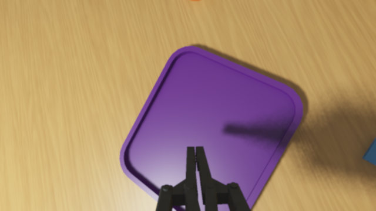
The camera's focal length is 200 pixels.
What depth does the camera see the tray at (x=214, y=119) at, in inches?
~8.6 inches.
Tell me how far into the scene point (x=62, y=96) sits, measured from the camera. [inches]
~12.0 inches.
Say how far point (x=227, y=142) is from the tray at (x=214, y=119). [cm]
~2.8 centimeters.
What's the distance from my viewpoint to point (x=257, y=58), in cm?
~21.4 centimeters.
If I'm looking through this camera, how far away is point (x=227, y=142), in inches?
~8.2 inches.
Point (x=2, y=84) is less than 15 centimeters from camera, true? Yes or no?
No.
